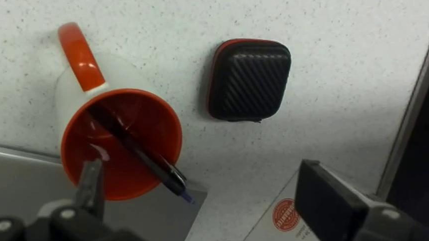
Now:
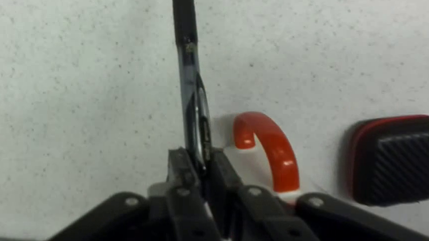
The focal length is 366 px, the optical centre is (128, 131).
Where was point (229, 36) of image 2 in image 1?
out of view
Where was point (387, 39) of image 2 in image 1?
out of view
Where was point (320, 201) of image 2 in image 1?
on the gripper
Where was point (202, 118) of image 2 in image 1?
moved
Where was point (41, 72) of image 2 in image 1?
out of view
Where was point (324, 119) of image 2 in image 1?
[194, 33]
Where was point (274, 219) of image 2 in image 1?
on the gripper
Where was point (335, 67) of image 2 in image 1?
out of view
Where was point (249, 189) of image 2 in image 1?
on the gripper
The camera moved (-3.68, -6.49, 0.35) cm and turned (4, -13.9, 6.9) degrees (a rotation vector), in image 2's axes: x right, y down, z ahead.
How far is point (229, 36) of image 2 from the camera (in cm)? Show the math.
Same point in image 1: out of view, so can't triangulate
Estimated depth: about 27.5 cm
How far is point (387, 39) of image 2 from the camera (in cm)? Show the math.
Same point in image 1: out of view, so can't triangulate
Estimated depth: about 28.0 cm
